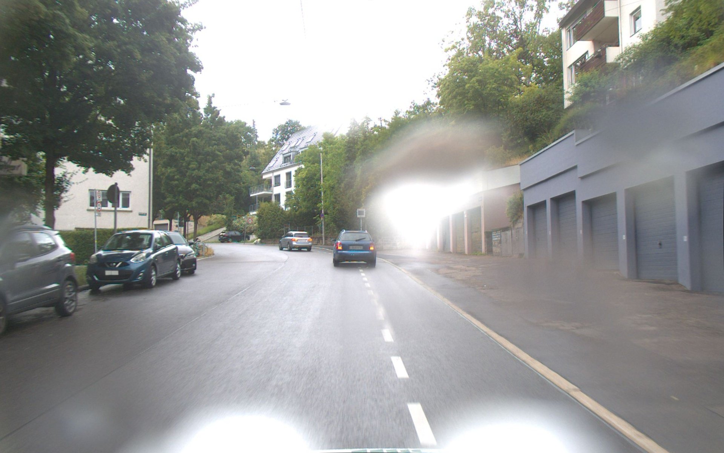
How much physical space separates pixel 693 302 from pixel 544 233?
13.5 m

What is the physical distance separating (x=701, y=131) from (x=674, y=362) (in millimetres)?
8180

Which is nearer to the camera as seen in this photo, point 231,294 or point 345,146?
point 231,294

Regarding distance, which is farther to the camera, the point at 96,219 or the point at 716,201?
the point at 96,219

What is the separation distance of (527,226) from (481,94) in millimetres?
14713

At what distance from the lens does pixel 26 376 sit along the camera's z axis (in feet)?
20.5

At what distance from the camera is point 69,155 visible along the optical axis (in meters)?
17.4

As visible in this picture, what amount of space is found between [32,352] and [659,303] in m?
9.87

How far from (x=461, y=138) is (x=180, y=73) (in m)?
25.4

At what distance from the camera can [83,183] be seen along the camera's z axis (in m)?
42.2

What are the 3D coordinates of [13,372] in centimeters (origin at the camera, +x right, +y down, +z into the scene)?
(-383, 154, 659)

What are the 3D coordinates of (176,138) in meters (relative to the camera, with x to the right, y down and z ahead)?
(-14.20, -5.94, 45.17)

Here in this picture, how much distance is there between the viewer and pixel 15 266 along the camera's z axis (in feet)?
31.3

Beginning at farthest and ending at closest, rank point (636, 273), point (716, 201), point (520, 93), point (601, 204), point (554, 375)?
1. point (520, 93)
2. point (601, 204)
3. point (636, 273)
4. point (716, 201)
5. point (554, 375)

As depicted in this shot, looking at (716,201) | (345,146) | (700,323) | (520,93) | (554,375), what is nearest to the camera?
(554,375)

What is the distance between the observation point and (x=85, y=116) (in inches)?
646

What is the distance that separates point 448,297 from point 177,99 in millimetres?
10159

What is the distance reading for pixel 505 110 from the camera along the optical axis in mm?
38865

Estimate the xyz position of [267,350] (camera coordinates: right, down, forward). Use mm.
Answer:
(-1226, 1490, 7449)

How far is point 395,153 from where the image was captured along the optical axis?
67.9 metres

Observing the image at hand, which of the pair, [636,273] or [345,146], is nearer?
[636,273]

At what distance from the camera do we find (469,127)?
37523mm

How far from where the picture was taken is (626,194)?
16345mm
